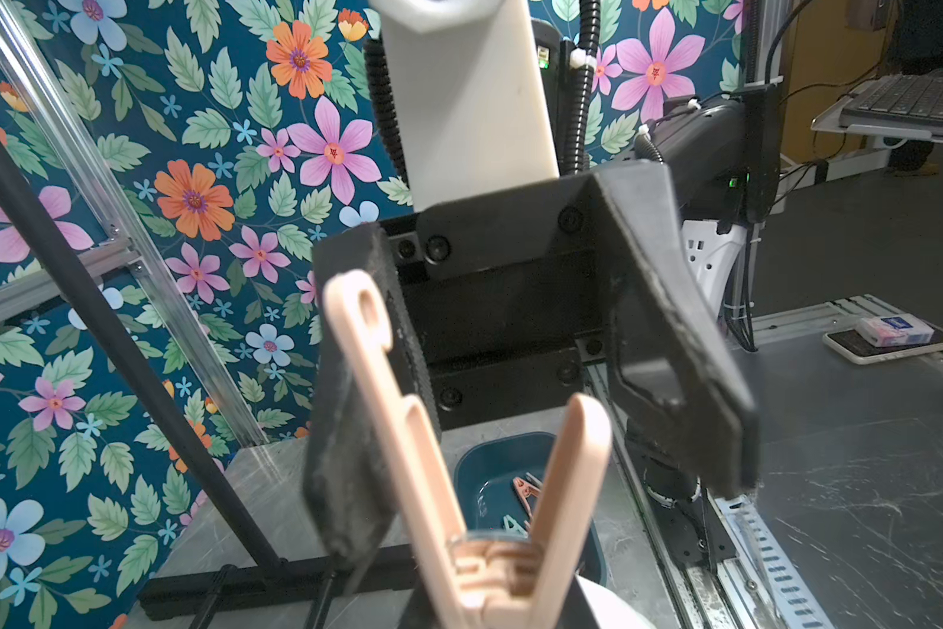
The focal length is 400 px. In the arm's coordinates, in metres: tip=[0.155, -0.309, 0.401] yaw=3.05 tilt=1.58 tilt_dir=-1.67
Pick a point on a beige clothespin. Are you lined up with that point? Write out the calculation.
Beige clothespin: pixel (496, 586)
Where the gripper would land if lowered straight down: below the picture
Error right in the picture: about 0.003 m
Error up in the picture: about -0.021 m (measured in the arm's xy plane; from this camera angle, the point appears above the landing spot)
Picture right, in the arm's axes = (cos(yaw), sin(yaw)) = (cos(3.05), sin(3.05)) = (-0.996, 0.091)
Picture up, in the arm's axes = (-sin(yaw), cos(yaw)) = (-0.091, -0.996)
Move = error right * picture right + error up * picture up = 0.003 * (-0.996, 0.091) + (-0.021) * (-0.091, -0.996) = (-0.001, 0.021) m
Target = tip + move = (0.155, -0.309) + (-0.001, 0.021) = (0.154, -0.288) m
Distance to move = sqrt((-0.001)^2 + 0.021^2) = 0.021 m
Lined up (within 0.02 m)? 0.021 >= 0.02, so no
